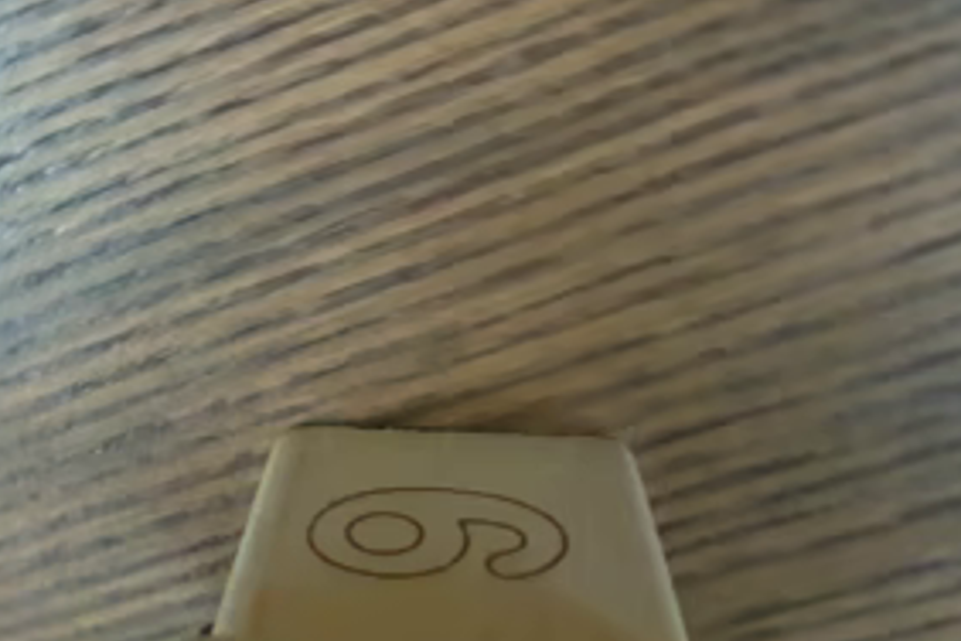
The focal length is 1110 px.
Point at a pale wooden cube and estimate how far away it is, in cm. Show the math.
Position in the image: (434, 543)
Opposite edges: (246, 535), (658, 549)
Apparent span = √((658 - 246)² + (549 - 535)²) = 412 px
Real span ≈ 3.0 cm
Depth = focal length × real span / apparent span = 1110 × 3.0 / 412 = 8.1 cm
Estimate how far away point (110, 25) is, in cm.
8.5
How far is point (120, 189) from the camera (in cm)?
8.9
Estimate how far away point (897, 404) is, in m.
0.091
